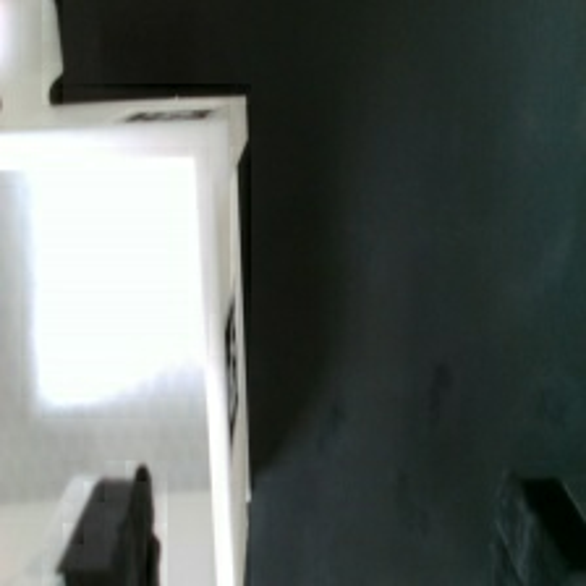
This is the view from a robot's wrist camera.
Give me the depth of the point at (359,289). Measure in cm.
14.5 cm
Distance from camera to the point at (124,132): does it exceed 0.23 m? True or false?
false
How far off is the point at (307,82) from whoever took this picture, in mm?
132 mm
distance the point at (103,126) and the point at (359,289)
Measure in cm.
8.6 cm
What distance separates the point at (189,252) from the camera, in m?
0.140 m
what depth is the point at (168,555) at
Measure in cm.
16.0 cm
